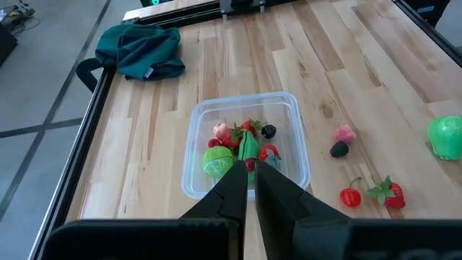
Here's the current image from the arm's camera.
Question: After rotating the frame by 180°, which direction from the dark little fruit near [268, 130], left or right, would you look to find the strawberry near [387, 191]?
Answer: left

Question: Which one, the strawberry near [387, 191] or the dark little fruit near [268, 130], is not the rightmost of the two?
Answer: the dark little fruit

